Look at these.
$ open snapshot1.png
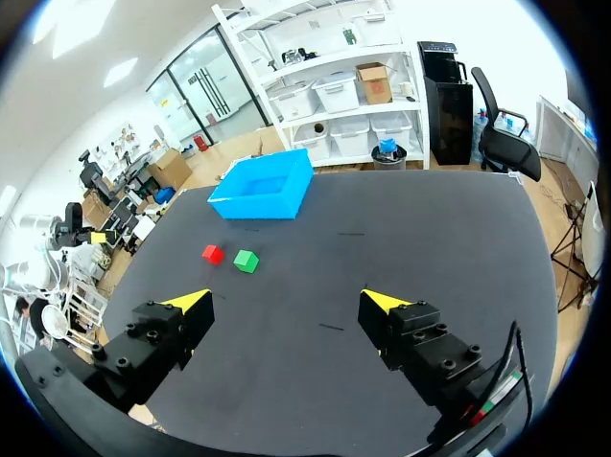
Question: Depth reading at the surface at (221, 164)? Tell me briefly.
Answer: Approximately 2.755 m.

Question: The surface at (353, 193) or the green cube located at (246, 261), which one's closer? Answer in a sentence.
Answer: The green cube located at (246, 261) is in front.

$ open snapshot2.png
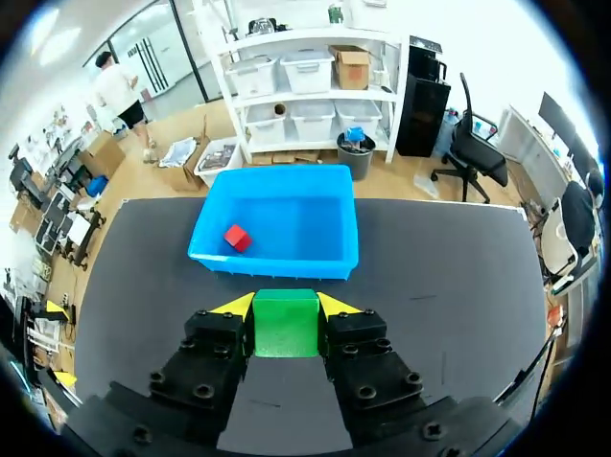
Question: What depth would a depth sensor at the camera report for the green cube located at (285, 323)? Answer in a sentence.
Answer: It's 0.093 m away.

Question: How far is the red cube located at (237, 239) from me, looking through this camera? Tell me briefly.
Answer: Maybe 0.296 m.

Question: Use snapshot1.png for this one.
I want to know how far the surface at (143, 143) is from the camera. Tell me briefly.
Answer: Looks like 3.167 m.

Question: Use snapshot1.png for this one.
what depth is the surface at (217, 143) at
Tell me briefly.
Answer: Roughly 3.763 m from the viewpoint.

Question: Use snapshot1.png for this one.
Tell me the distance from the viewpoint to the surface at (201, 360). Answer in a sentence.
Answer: It's 0.263 m away.

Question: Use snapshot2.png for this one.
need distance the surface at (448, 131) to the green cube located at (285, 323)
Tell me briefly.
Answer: Around 1.889 m.

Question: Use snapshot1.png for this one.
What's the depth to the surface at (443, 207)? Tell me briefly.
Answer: Depth: 0.304 m.

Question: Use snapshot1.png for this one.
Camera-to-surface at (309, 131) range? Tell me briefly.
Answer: About 1.605 m.

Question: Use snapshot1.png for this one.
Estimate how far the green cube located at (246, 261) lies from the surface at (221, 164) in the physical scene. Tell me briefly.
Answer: Estimated: 2.860 m.

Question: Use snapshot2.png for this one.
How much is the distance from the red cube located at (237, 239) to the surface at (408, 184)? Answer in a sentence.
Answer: They're about 1.327 m apart.

